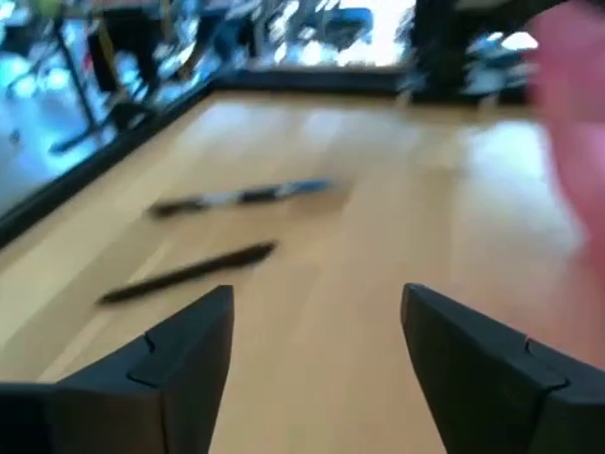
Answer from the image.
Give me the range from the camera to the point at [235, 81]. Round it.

~66 cm

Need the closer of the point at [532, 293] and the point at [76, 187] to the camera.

the point at [532, 293]

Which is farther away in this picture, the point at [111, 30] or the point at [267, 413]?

the point at [111, 30]

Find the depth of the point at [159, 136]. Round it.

~54 cm

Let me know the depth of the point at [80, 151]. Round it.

~249 cm

